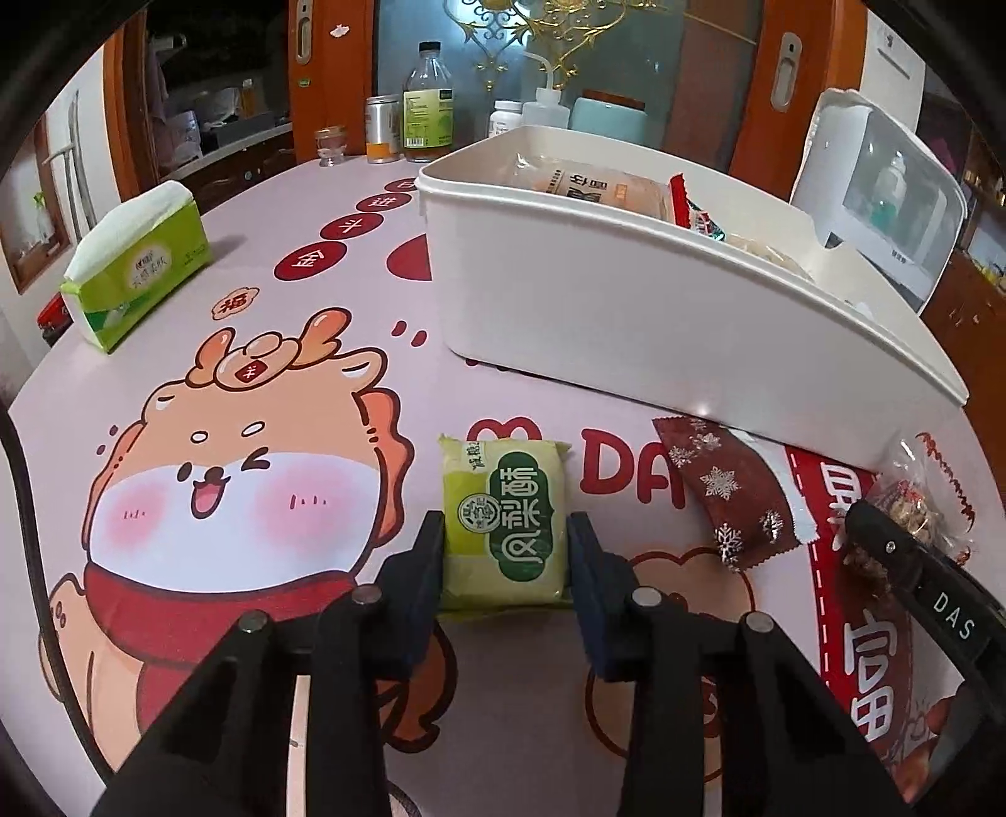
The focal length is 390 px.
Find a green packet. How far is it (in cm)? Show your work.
Pixel: (504, 489)
Edge pixels: (446, 523), (564, 523)
Size in the image = 564 − 446 = 118 px
True size ≈ 3.6 cm
Depth = focal length × true size ÷ size in the image = 390 × 3.6 ÷ 118 = 11.9 cm
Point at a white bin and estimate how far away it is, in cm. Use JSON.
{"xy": [585, 293], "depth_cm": 13.4}
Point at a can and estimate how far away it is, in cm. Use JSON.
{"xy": [382, 109], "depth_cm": 39.3}
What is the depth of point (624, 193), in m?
0.158
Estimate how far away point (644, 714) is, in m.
0.046
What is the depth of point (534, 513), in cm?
11.5
